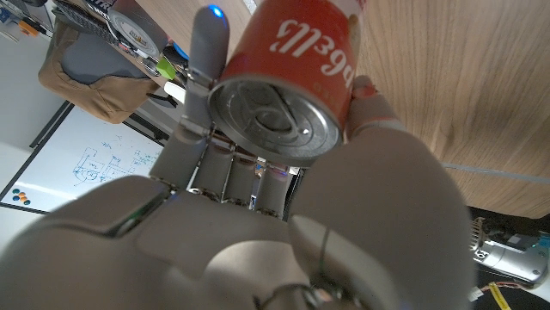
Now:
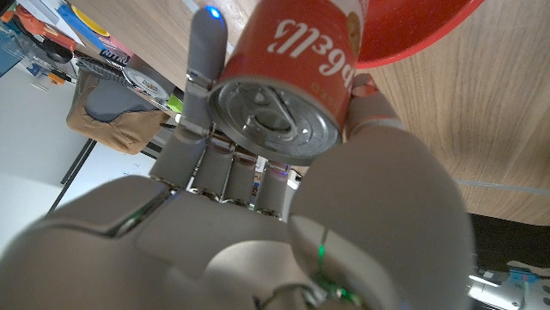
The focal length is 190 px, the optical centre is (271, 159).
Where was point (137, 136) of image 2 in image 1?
[120, 104]
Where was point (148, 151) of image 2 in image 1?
[131, 122]
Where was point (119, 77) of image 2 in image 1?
[102, 30]
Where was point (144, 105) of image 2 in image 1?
[131, 71]
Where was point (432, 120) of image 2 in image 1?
[452, 89]
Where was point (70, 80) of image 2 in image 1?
[45, 32]
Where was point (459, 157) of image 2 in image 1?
[467, 137]
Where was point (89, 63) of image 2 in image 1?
[68, 9]
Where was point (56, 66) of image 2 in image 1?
[28, 13]
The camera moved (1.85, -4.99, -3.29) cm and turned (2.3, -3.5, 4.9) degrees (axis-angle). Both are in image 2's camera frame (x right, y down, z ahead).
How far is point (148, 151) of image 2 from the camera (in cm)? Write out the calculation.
Same point in image 1: (131, 122)
Lens distortion: small
Without the rotation = (131, 122) rotated by (-2.3, 3.5, -4.9) degrees = (147, 142)
Disparity in y = 142 − 151 = -9 px, too small to triangulate
Estimated depth ≈ 175.9 cm
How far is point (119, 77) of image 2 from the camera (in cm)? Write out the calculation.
Same point in image 1: (102, 30)
Lens distortion: small, but non-square pixels can throw off triangulation
Estimated depth ≈ 88.2 cm
